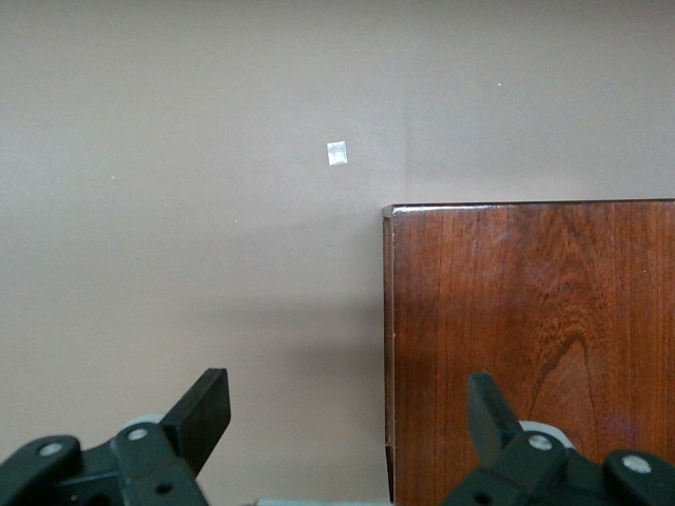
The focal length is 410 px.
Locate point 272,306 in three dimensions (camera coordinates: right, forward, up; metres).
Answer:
(-0.095, 0.571, -0.068)

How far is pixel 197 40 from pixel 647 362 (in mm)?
620

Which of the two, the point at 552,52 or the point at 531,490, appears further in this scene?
the point at 552,52

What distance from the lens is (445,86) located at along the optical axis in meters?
0.53

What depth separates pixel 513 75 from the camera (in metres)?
0.52

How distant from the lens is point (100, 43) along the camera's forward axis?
546mm

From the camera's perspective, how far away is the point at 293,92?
1.771 feet

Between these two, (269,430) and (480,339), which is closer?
(480,339)

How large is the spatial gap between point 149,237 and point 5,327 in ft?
0.85

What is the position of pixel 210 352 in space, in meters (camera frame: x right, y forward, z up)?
(-0.186, 0.583, -0.136)

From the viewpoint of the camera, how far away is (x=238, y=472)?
0.60m

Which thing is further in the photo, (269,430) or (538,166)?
(269,430)

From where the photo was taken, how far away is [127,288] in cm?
57.9

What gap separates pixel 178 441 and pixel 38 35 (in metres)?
0.67

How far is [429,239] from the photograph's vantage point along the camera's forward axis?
0.34 meters

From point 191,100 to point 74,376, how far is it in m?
0.44

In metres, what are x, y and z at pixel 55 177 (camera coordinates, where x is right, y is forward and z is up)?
(-0.401, 0.568, 0.112)

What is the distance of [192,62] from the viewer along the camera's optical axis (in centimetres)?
54.2

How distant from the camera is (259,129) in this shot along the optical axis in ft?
1.79

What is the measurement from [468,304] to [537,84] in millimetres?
348

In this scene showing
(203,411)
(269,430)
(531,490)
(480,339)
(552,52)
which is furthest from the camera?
(269,430)

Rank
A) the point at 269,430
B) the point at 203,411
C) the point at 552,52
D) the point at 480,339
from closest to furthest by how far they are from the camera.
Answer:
the point at 203,411 → the point at 480,339 → the point at 552,52 → the point at 269,430

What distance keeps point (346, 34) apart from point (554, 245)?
37.9 cm
